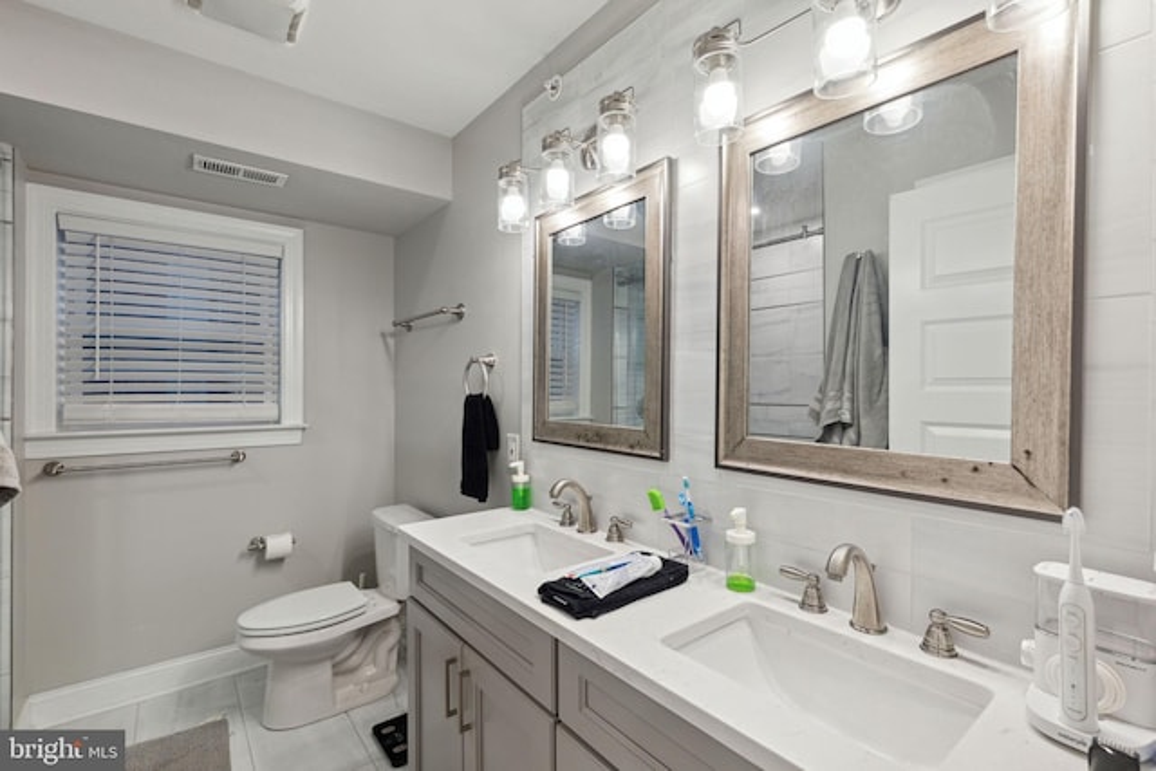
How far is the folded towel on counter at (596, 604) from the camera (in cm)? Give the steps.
Edge pixels: (550, 605), (686, 563)
True size across the view ≈ 27.9 cm
Size in pixels = sqrt((686 - 550)^2 + (605 - 563)^2) = 142 px
Focal length ≈ 530 px
Distance = focal length * true size / size in pixels = 530 * 27.9 / 142 = 104.1 cm
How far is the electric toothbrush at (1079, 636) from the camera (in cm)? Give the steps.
Edge pixels: (1073, 507), (1079, 732)
True size across the view ≈ 27.0 cm
Size in pixels = sqrt((1079 - 1073)^2 + (732 - 507)^2) = 225 px
Distance = focal length * true size / size in pixels = 530 * 27.0 / 225 = 63.6 cm
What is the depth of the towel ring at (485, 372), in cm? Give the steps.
Edge pixels: (494, 353), (466, 394)
True size across the view ≈ 19.3 cm
Size in pixels = sqrt((494 - 466)^2 + (394 - 353)^2) = 50 px
Distance = focal length * true size / size in pixels = 530 * 19.3 / 50 = 204.6 cm
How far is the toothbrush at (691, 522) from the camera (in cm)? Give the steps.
Edge pixels: (682, 477), (700, 559)
True size across the view ≈ 19.9 cm
Size in pixels = sqrt((700 - 682)^2 + (559 - 477)^2) = 84 px
Distance = focal length * true size / size in pixels = 530 * 19.9 / 84 = 125.6 cm
